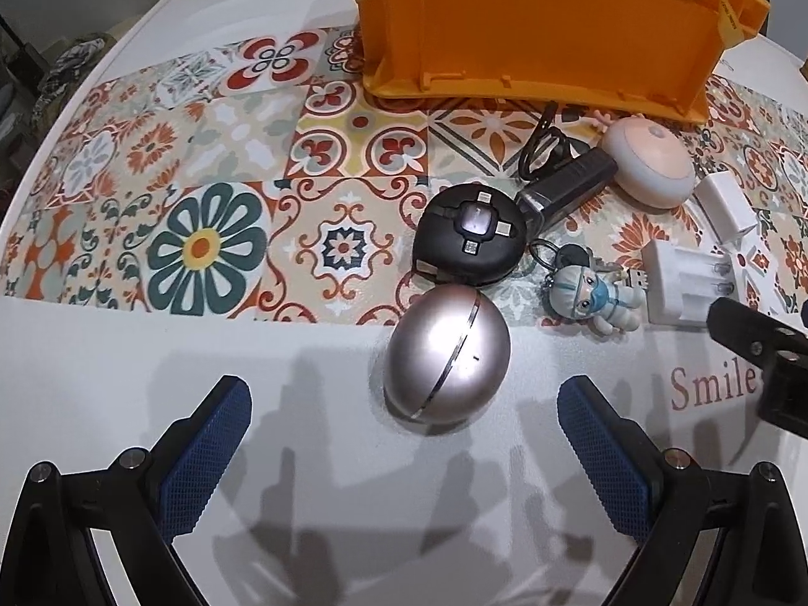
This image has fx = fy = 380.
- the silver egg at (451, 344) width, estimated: 5.1 centimeters
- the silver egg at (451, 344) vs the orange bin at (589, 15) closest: The silver egg
